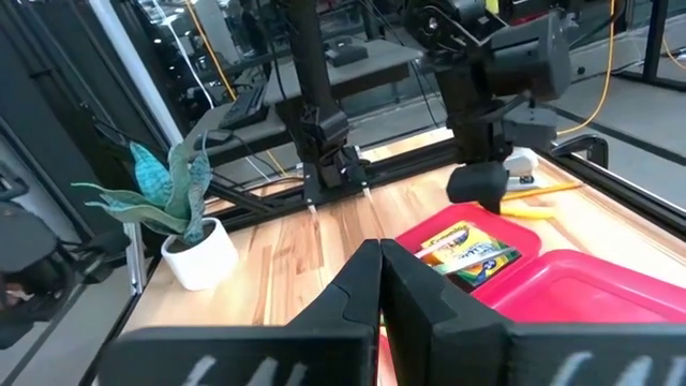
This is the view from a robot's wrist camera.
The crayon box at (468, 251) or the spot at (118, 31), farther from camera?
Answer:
spot at (118, 31)
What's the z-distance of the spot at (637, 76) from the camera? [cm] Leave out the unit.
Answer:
285.6
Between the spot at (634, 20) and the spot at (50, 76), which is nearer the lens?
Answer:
spot at (50, 76)
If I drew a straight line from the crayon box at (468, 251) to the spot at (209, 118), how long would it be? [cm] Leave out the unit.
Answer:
114.1
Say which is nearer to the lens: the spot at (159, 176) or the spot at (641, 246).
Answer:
spot at (641, 246)
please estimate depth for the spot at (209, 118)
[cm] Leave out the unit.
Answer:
127.8
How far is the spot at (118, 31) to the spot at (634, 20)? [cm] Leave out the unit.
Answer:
482.4
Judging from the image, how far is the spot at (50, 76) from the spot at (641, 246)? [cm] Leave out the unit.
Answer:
82.6
